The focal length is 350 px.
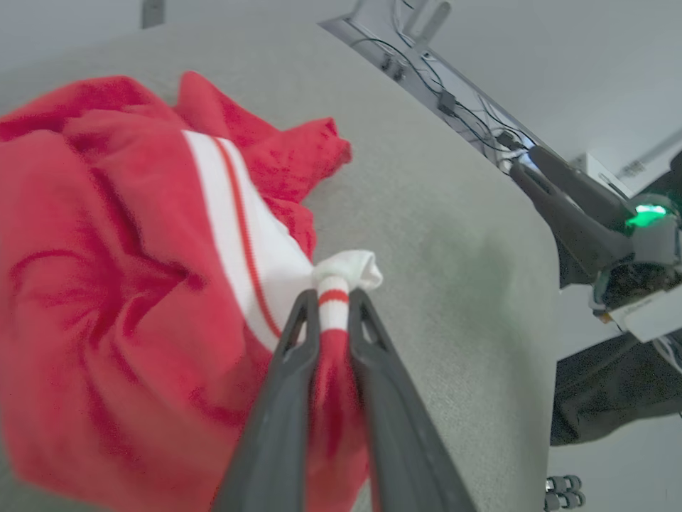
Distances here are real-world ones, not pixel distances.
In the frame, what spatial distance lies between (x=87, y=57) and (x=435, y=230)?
316mm

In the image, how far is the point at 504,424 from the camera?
0.878 feet

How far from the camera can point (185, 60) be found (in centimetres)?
29.1

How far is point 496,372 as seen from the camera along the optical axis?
0.951 ft

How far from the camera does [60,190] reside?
0.496ft

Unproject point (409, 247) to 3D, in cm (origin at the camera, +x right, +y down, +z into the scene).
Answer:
(5.7, -0.7, 29.8)

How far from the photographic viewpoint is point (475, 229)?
1.189 feet

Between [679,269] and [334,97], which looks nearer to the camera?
[679,269]

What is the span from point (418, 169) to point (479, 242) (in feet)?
0.32

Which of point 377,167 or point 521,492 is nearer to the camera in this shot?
point 521,492

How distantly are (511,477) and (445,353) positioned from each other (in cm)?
9.4

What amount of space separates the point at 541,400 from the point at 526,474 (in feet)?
0.22

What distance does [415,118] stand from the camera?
1.389ft

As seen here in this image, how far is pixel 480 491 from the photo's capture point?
0.749 feet

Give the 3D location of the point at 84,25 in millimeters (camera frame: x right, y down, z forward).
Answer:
(-262, -235, 331)

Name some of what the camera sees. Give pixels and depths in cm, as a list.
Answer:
- garment (95, 284): 14.7 cm

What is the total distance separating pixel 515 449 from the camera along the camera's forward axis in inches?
10.29
